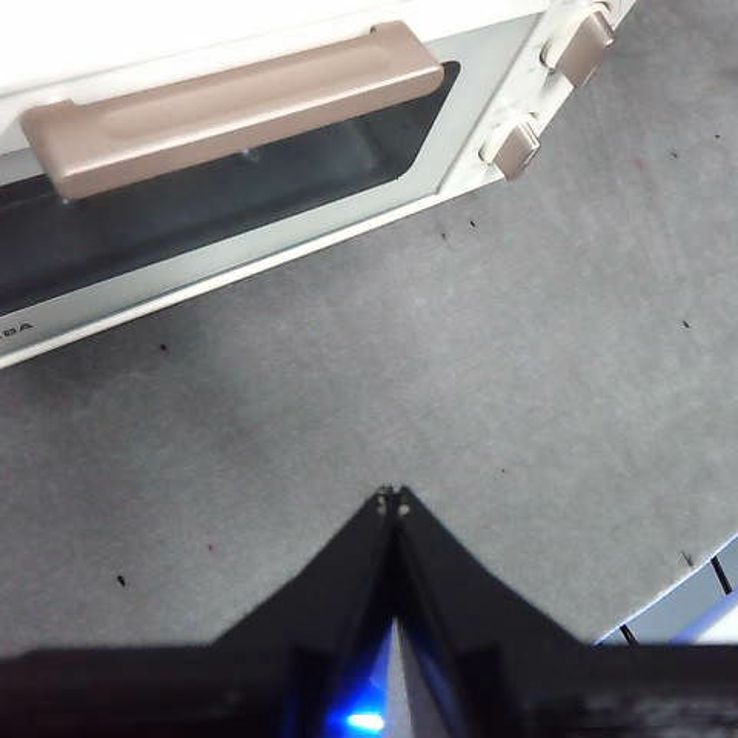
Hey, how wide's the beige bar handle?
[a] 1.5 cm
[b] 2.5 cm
b
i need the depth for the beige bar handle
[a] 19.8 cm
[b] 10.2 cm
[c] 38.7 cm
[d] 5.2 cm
a
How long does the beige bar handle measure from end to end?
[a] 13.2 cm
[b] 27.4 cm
a
